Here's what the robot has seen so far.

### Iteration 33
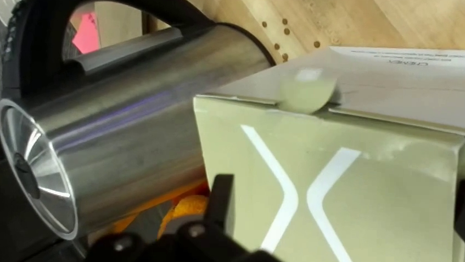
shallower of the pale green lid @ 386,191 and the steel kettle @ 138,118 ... pale green lid

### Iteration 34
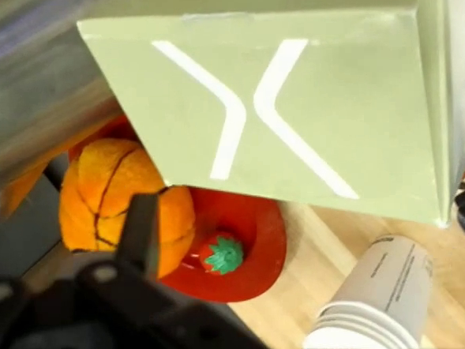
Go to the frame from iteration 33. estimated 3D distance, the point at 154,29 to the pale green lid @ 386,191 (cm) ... 41.3
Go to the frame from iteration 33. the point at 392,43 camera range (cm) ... 31.0
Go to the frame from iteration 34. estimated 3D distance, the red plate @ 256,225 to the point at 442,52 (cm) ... 35.4
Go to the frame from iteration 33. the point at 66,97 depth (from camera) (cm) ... 30.9
